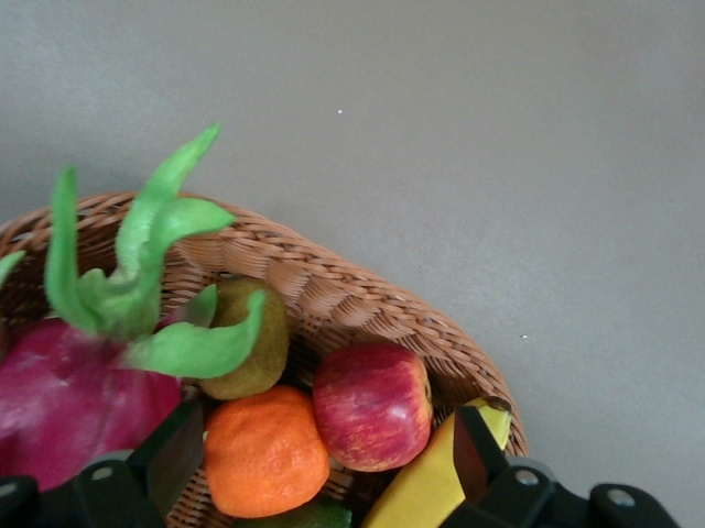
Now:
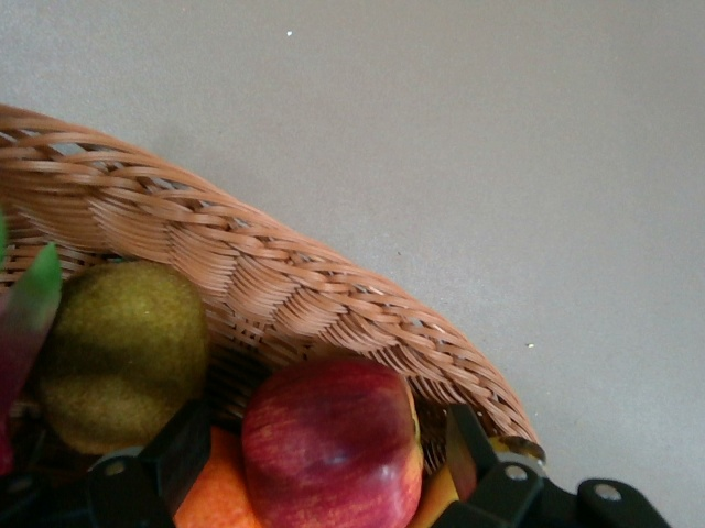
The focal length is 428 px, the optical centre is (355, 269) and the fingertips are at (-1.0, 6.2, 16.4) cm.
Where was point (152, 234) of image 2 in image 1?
[255, 261]
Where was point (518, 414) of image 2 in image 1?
[499, 383]
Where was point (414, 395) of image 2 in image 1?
[428, 369]
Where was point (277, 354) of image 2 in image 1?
[331, 339]
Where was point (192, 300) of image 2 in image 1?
[280, 304]
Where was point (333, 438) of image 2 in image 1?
[371, 391]
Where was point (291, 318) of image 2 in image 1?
[342, 315]
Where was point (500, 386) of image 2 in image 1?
[487, 364]
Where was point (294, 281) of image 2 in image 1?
[346, 292]
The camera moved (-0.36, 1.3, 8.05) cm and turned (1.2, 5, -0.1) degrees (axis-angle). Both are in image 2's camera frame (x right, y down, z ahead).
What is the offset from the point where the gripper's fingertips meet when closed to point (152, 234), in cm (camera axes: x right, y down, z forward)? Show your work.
Match in image 1: (255, 261)
Lens distortion: small
Without the rotation = (255, 261) rotated by (-1.2, -5, 0.1) degrees = (215, 270)
Shift in x = 215 - 152 = 63 px
Pixels from centre = 215 - 355 = -140 px
Depth = (focal length × move right - pixels from centre × move ahead) / shift = (428 × (-0.36) - (-140) × 8.05) / 63 = (-154.08 - (-1127)) / 63 = 972.92 / 63 = 15.4 cm
Right of the camera = (x - centre x) × depth / focal length = (152 - 355) × 15.4 / 428 = -7.3 cm
Down from the camera = (y - centre y) × depth / focal length = (234 - 269) × 15.4 / 428 = -1.3 cm
Offset = (right, down, depth) - fingertips = (-7.3, -1.3, 15.4) - (-1.0, 6.2, 16.4) = (-6.3, -7.5, -1.0) cm
Between the fingers? no
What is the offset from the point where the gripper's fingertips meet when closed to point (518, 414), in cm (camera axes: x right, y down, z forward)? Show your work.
Match in image 1: (499, 383)
Lens distortion: small
Without the rotation = (499, 383) rotated by (-1.2, -5, 0.1) degrees = (459, 390)
Shift in x = 459 - 518 = -59 px
Pixels from centre = 459 - 355 = 104 px
Depth = (focal length × move right - pixels from centre × move ahead) / shift = (428 × (-0.36) - 104 × 8.05) / (-59) = (-154.08 - 837.2) / (-59) = -991.28 / (-59) = 16.8 cm
Right of the camera = (x - centre x) × depth / focal length = (518 - 355) × 16.8 / 428 = 6.4 cm
Down from the camera = (y - centre y) × depth / focal length = (414 - 269) × 16.8 / 428 = 5.7 cm
Offset = (right, down, depth) - fingertips = (6.4, 5.7, 16.8) - (-1.0, 6.2, 16.4) = (7.4, -0.5, 0.4) cm
Between the fingers? no
